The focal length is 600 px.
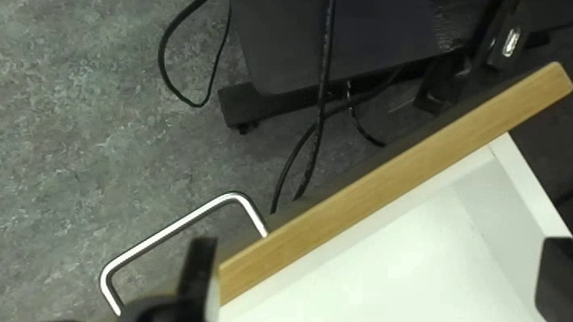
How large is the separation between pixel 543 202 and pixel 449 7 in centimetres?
14.7

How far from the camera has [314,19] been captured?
1.312ft

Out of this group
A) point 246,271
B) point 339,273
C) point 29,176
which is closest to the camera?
point 246,271

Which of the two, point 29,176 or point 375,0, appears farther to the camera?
point 29,176

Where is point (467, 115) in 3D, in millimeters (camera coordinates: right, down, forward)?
(96, -24, 321)

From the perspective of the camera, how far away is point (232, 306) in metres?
0.323

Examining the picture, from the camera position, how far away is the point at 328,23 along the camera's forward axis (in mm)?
393

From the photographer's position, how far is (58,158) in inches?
42.16

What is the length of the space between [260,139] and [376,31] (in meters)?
0.706

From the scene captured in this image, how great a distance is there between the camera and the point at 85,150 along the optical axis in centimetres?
107.5

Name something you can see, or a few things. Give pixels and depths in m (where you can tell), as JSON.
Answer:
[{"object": "metal handle", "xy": [168, 232]}, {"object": "drawer", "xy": [428, 287], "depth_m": 0.398}]

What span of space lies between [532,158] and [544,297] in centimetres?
104.9

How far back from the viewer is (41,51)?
1081 mm

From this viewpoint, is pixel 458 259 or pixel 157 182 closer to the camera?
pixel 458 259

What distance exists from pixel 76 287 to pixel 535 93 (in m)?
0.940

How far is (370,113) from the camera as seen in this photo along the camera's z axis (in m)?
1.101

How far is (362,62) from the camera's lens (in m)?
0.399

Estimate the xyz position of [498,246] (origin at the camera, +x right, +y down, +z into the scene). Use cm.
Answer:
(13.8, 5.6, 39.2)
